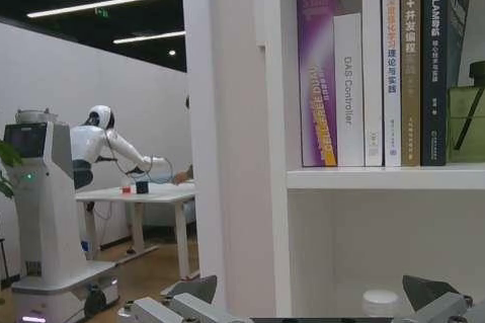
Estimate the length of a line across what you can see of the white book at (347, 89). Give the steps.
Real size: about 2.9 cm
Edge pixels: (336, 90), (361, 89)
Size in the image = sqrt((361 - 336)^2 + (90 - 89)^2) = 25 px
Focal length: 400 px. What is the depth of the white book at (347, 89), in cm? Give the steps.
Depth = focal length * real size / size in the image = 400 * 2.9 / 25 = 46.4 cm
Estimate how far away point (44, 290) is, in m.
2.350
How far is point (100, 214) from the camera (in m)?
3.976
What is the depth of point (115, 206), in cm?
440.0
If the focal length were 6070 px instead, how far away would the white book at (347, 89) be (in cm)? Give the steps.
Depth = focal length * real size / size in the image = 6070 * 2.9 / 25 = 704.1 cm
